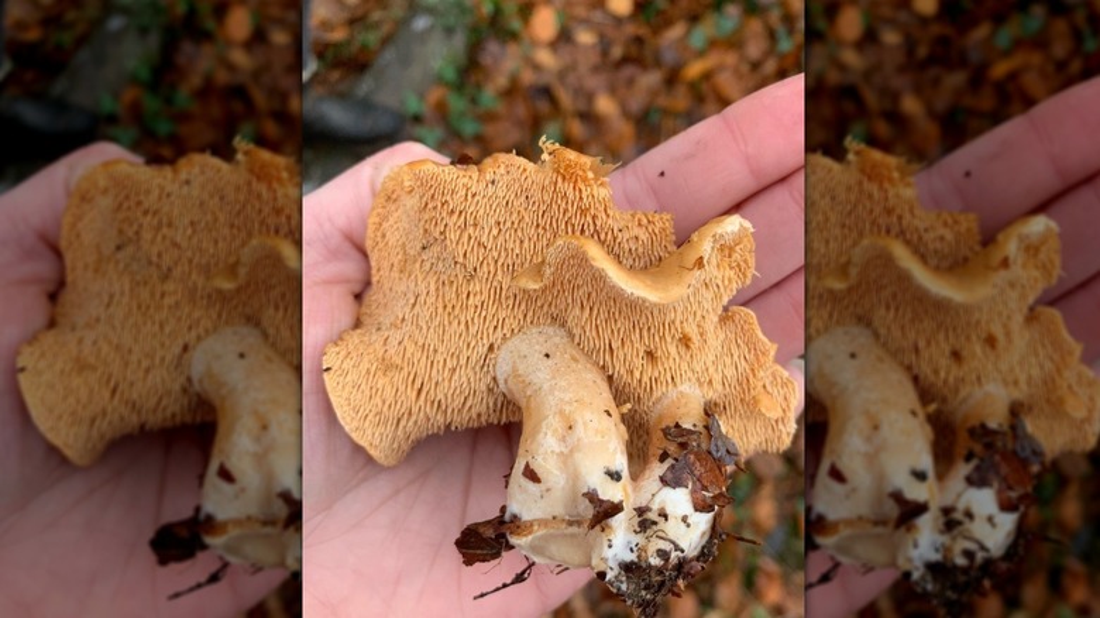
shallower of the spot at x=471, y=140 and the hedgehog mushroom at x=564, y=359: the hedgehog mushroom at x=564, y=359
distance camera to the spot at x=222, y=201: 0.25 m
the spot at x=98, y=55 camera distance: 0.28 m
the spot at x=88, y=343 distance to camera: 0.26 m
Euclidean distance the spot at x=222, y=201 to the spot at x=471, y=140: 0.07 m
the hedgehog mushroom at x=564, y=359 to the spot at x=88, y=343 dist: 0.10 m
